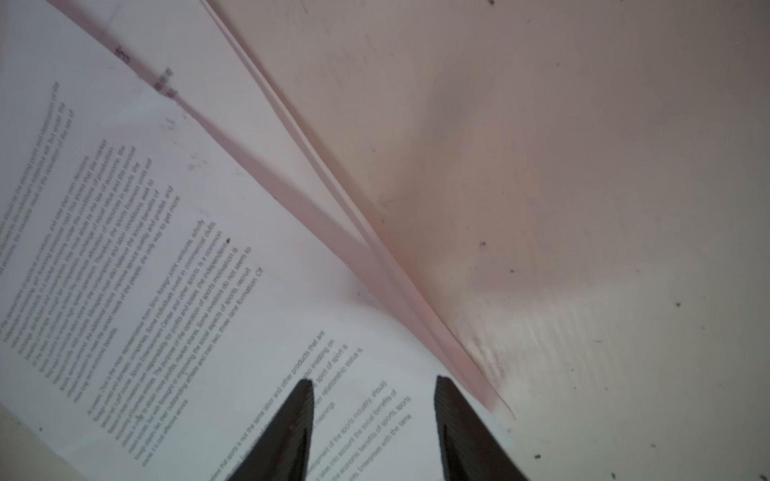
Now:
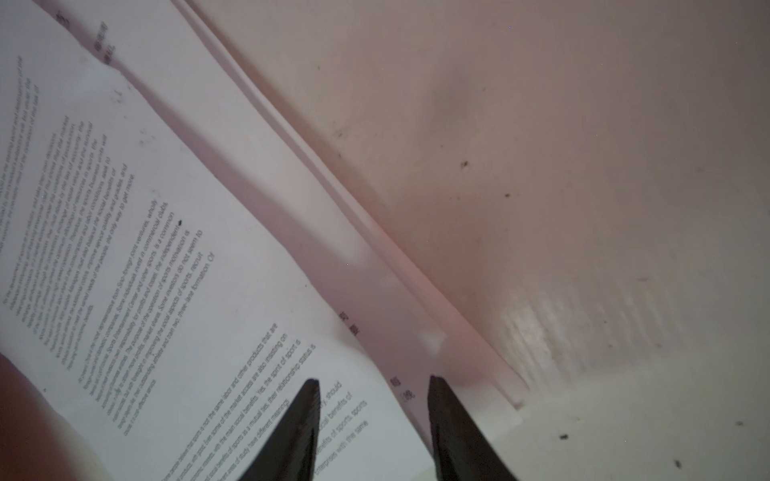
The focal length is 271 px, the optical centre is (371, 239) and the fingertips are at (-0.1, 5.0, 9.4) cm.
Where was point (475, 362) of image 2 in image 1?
[477, 394]
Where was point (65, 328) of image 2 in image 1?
[78, 356]
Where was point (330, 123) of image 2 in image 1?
[379, 194]
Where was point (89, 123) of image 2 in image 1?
[131, 147]
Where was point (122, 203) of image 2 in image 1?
[164, 224]
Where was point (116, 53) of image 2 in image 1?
[177, 92]
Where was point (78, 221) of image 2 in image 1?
[107, 242]
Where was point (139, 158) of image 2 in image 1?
[187, 181]
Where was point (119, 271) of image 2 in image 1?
[153, 290]
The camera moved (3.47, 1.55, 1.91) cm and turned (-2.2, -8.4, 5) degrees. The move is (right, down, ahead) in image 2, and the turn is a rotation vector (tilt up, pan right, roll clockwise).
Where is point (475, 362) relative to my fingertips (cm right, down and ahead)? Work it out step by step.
Same point in image 1: (477, 394)
Lens distortion: small
With the camera's turn undone = (477, 394) rotated by (2.2, 8.4, -5) degrees = (537, 379)
Shift in x = 537 - 475 = 62 px
Pixels from centre = 537 - 371 = 166 px
Depth = (focal length * move right - pixels from centre * move ahead) / shift = (271 * 3.47 - 166 * 1.91) / 62 = (940.37 - 317.06) / 62 = 623.31 / 62 = 10.1 cm
Right of the camera ~ 3.9 cm
Down from the camera ~ 4.3 cm
From the fingertips = (right, down, depth) - fingertips = (3.9, 4.3, 10.1) - (-0.1, 5.0, 9.4) = (4.0, -0.7, 0.7) cm
If I closed now, would that point be between the fingertips? maybe
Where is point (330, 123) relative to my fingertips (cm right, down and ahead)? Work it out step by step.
Same point in image 1: (379, 194)
Lens distortion: small
With the camera's turn undone = (379, 194) rotated by (2.2, 8.4, -5) degrees = (415, 180)
Shift in x = 415 - 330 = 85 px
Pixels from centre = 415 - 371 = 44 px
Depth = (focal length * move right - pixels from centre * move ahead) / shift = (271 * 3.47 - 44 * 1.91) / 85 = (940.37 - 84.04) / 85 = 856.33 / 85 = 10.1 cm
Right of the camera ~ -1.5 cm
Down from the camera ~ -4.1 cm
From the fingertips = (right, down, depth) - fingertips = (-1.5, -4.1, 10.1) - (-0.1, 5.0, 9.4) = (-1.4, -9.1, 0.7) cm
If I closed now, would that point be between the fingertips? no
